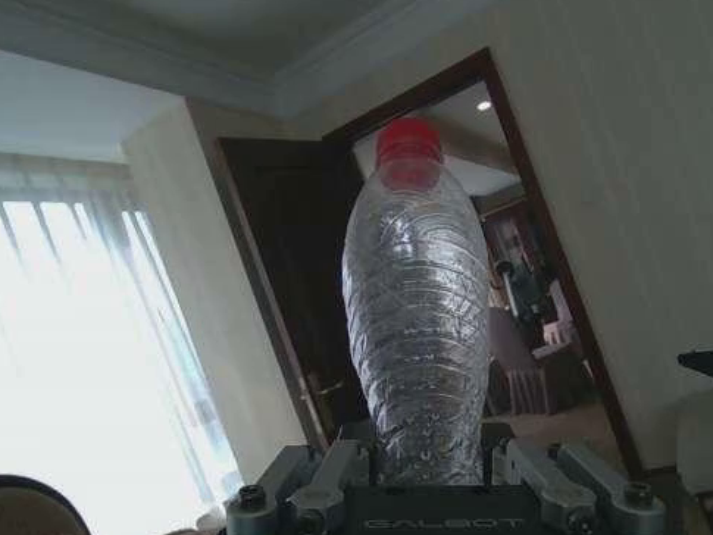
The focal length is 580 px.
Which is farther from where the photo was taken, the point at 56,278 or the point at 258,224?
the point at 56,278

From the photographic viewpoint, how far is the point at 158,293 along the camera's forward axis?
10.343 feet

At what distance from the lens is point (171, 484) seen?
9.049ft

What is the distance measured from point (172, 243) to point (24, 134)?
0.68 metres

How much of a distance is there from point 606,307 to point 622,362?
240mm

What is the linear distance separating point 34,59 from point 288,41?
115.2 cm

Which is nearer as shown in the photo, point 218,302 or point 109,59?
point 109,59

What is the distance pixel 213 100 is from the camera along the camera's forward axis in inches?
101.77

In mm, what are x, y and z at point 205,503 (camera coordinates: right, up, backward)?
(-760, -1188, -2893)

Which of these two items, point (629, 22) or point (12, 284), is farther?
point (12, 284)

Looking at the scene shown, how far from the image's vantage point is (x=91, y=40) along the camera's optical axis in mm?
2096

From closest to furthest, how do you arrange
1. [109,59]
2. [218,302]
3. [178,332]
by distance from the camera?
[109,59], [218,302], [178,332]

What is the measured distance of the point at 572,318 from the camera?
244.9cm

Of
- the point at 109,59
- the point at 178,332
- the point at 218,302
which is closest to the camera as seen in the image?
the point at 109,59

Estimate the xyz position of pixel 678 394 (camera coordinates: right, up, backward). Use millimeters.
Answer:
(1313, -517, -2247)

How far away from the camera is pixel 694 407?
6.635ft

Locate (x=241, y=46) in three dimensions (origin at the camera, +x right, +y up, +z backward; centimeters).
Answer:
(-50.2, 97.4, -265.3)

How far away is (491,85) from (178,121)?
1.32 metres

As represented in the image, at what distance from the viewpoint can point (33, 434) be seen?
2340 millimetres

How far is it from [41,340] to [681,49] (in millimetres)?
2810

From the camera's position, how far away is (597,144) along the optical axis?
230.9 cm

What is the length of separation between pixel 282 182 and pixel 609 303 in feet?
4.79

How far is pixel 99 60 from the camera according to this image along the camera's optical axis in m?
2.10
